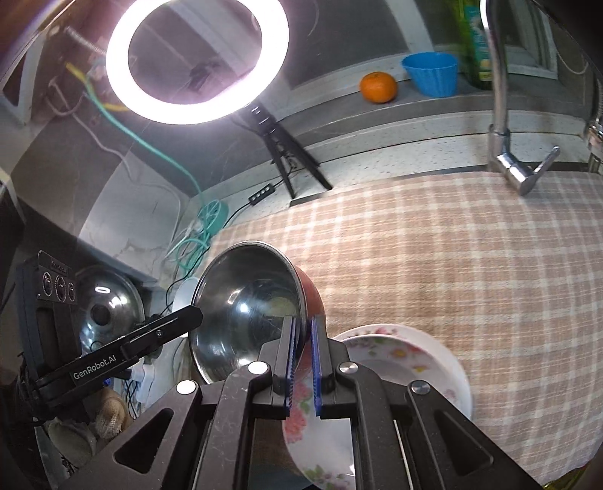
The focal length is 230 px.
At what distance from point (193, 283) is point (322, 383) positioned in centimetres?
37.9

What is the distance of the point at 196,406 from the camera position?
0.058 metres

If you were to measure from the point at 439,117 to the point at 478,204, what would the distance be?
0.212 metres

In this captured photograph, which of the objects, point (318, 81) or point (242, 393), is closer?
point (242, 393)

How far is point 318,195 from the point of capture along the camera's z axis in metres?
0.446

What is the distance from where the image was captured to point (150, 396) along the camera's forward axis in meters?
0.460

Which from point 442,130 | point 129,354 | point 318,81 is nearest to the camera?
point 129,354

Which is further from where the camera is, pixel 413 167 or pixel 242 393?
pixel 413 167

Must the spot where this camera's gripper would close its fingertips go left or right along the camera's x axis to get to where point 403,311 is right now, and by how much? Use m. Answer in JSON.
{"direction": "right", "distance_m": 0.115}

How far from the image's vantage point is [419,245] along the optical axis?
0.885 ft

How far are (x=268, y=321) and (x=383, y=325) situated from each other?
0.392 ft

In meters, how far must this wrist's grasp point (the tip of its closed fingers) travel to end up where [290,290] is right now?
0.041

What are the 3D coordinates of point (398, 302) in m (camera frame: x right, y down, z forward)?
(0.113, 0.047, 0.254)

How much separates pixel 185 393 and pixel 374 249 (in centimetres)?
28.3

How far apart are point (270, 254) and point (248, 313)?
0.184 feet

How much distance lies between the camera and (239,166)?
0.547m

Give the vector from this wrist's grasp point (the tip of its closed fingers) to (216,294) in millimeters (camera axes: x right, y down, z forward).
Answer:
(-72, -9, 53)

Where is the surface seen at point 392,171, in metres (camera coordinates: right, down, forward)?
(0.165, -0.167, 0.385)

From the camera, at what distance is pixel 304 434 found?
0.197 metres

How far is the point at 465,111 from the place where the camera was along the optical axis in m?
0.290

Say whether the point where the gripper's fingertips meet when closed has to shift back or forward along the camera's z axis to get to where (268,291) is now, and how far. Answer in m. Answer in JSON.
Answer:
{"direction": "forward", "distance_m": 0.047}

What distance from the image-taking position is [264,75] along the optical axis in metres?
0.249

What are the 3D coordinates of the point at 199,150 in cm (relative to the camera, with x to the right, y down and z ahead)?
(-26.2, -28.4, 50.6)

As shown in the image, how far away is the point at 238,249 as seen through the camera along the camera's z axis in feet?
0.551

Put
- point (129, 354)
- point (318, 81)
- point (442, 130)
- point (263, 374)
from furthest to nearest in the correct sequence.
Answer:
1. point (318, 81)
2. point (442, 130)
3. point (129, 354)
4. point (263, 374)

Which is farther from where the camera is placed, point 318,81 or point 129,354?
point 318,81

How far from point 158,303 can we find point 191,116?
1.810 ft
